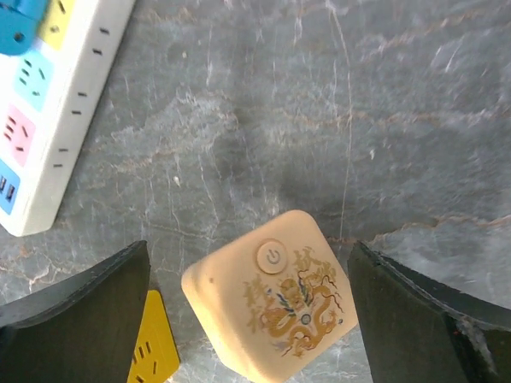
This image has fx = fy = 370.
Q: Suppose the picture is reflected across a vertical line. Would the white power strip then sit to the right or left of the beige socket cube at (273, 299)?
A: right
Q: Sweeping a vertical line from the image's left edge toward its right, would it reach the white power strip before the beige socket cube at (273, 299)?
A: yes
Q: If the two objects were slid sideways until they lined up along the camera's line of sight, which would be blocked from view, the white power strip or the beige socket cube at (273, 299)?
A: the white power strip
Q: If y coordinates were measured upward from the bottom edge of the photo, which of the white power strip or the beige socket cube at (273, 299) would have the larger y?
A: the white power strip
Q: Scanning the photo bottom row first and moving up, which gets encountered later, the beige socket cube at (273, 299) or the white power strip?
A: the white power strip
